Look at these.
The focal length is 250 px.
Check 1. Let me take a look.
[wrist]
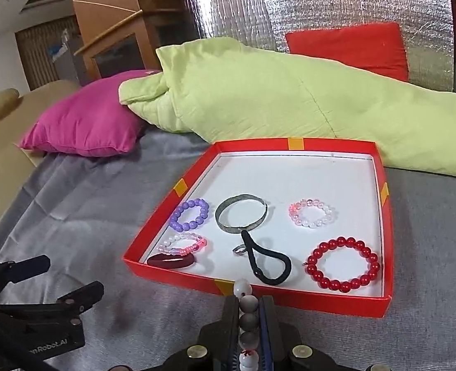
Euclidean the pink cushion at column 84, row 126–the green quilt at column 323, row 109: 53.8 cm
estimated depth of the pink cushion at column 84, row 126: 55.5 cm
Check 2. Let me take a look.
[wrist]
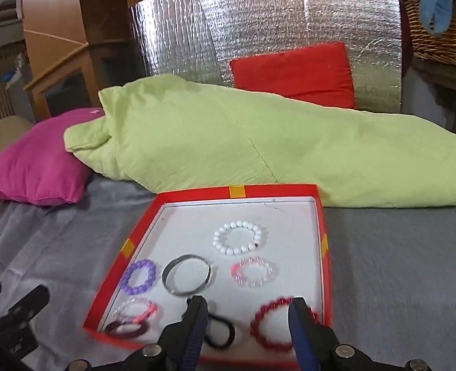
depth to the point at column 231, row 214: 37.7 cm
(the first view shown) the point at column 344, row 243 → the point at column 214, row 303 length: 13.2 cm
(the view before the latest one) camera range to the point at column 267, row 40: 85.0 cm
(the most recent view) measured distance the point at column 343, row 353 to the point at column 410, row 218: 33.4 cm
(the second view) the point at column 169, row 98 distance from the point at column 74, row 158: 26.3 cm
